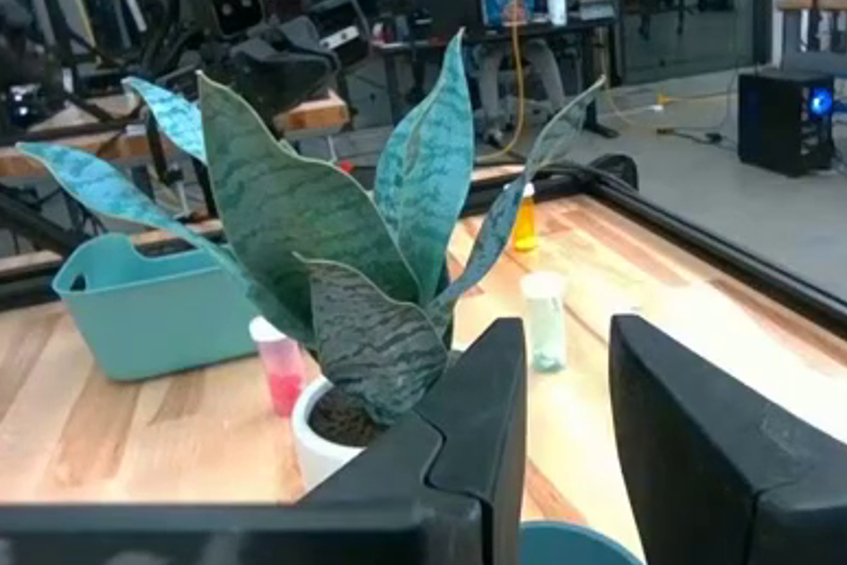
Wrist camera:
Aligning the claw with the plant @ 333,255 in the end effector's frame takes 7.2 centimetres to the left and 3.8 centimetres down.
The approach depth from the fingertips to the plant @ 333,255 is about 13.0 centimetres.
